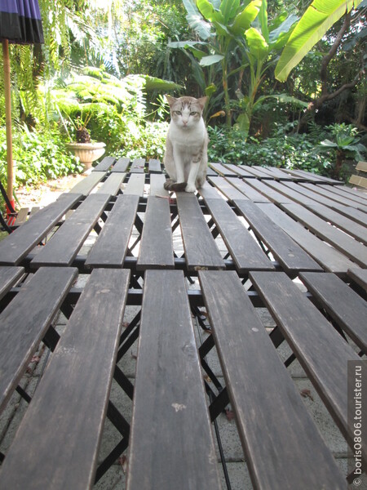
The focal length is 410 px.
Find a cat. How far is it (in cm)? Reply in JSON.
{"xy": [186, 144], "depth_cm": 161.9}
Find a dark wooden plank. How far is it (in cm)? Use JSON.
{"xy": [169, 396], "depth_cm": 60.4}
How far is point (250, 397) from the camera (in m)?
0.606
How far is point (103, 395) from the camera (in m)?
0.594
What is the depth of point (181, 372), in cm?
63.7
